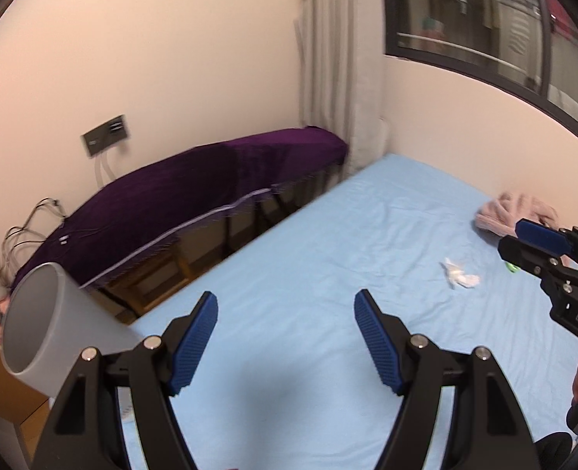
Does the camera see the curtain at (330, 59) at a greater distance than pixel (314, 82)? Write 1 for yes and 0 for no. 0
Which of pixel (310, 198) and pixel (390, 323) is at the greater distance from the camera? pixel (310, 198)
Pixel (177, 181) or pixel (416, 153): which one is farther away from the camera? pixel (416, 153)
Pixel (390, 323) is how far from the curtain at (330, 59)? approximately 114.6 cm
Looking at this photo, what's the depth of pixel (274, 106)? approximately 105.3 cm
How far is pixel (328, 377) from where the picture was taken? approximately 39.2 cm
